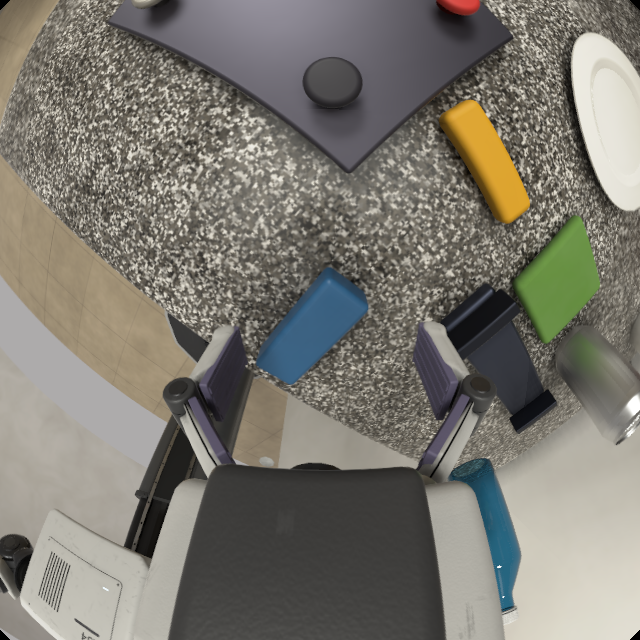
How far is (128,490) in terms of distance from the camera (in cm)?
205.4

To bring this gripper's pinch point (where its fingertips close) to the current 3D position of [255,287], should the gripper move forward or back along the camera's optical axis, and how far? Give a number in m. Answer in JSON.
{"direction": "forward", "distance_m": 0.043}

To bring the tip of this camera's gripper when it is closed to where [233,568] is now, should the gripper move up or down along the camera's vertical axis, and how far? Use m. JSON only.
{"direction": "down", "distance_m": 0.015}

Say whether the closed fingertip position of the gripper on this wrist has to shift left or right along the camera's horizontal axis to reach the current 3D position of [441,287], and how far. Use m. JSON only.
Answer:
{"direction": "right", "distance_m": 0.081}

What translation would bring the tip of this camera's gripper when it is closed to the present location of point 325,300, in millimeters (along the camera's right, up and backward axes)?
(-1, 25, -21)

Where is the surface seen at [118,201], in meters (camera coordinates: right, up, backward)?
(-0.145, 0.085, -0.142)

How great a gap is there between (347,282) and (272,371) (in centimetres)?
8.2

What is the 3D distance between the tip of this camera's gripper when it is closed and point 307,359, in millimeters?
48

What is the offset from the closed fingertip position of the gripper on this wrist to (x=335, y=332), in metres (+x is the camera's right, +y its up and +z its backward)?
(0.005, 0.005, -0.033)

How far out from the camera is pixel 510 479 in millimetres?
341

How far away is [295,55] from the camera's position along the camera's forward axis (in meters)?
0.091

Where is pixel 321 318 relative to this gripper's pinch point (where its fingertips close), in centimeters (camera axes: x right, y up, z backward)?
(-0.4, 1.4, -2.7)

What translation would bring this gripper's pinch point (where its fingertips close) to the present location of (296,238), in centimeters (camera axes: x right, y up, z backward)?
(-1.9, 6.4, -2.5)

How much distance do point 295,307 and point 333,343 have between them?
0.034 metres

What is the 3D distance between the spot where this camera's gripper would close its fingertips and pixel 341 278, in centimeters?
4.8

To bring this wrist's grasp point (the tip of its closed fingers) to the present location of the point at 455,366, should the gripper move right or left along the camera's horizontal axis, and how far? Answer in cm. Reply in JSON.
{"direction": "right", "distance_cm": 5.0}

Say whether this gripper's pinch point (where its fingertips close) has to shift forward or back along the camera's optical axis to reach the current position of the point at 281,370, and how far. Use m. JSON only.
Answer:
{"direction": "forward", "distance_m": 0.051}

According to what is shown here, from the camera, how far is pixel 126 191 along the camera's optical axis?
0.455ft

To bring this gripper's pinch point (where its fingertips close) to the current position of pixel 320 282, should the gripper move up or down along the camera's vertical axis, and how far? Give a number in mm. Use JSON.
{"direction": "up", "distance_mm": 35}

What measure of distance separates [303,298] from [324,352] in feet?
0.126
